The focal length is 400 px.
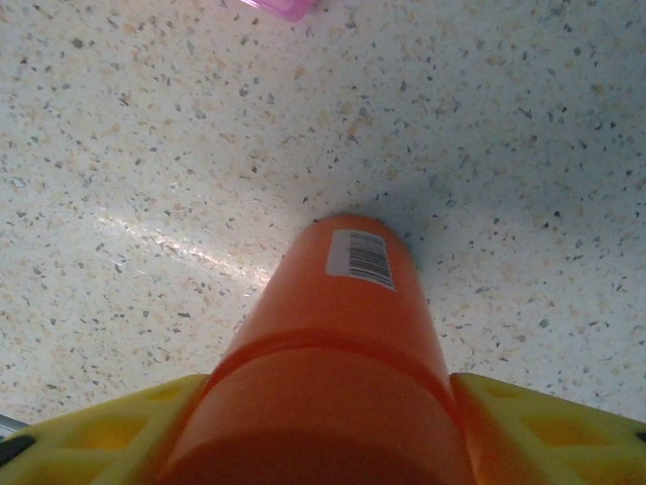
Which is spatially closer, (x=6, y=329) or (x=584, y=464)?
(x=584, y=464)

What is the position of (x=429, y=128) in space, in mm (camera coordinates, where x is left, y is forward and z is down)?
(-36, 136, -41)

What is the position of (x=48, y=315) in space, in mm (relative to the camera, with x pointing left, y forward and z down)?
(126, 178, 32)

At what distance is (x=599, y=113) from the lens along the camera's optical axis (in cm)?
12.9

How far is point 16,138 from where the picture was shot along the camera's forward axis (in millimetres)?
154

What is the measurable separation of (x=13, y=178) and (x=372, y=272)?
0.511ft

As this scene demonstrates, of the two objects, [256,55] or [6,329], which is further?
[6,329]

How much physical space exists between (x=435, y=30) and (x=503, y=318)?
10.8 centimetres

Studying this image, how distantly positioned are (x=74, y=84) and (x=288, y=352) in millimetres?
140

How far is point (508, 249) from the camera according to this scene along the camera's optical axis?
0.15 metres

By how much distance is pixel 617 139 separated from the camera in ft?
0.43

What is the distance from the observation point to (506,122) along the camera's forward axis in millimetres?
133

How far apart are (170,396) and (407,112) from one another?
112 mm

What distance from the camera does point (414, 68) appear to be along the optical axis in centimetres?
13.1

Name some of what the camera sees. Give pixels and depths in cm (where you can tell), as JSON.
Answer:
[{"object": "strip", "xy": [277, 6]}, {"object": "bottle", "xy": [342, 323], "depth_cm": 7.3}]

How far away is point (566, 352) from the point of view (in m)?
0.16

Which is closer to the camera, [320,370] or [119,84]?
[320,370]

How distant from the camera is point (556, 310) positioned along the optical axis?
0.15 m
